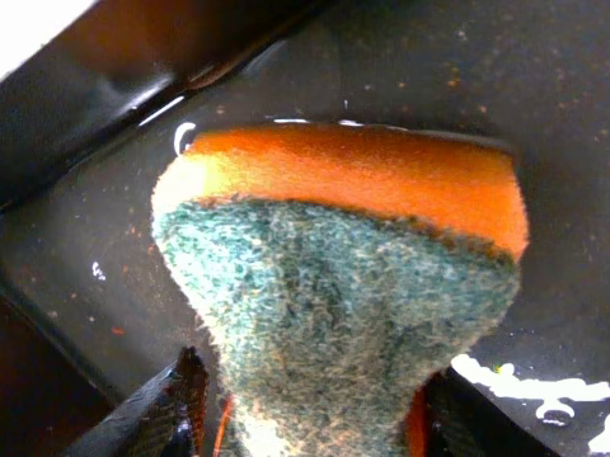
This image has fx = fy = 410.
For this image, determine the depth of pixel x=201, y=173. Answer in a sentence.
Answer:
The distance from the camera to pixel x=201, y=173 is 6.9 centimetres.
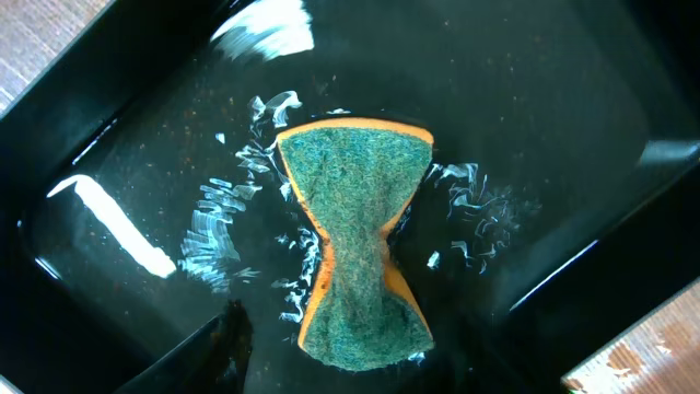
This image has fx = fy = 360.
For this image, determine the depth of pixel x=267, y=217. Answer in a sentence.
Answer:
The distance from the camera to pixel x=267, y=217 is 15.3 centimetres.
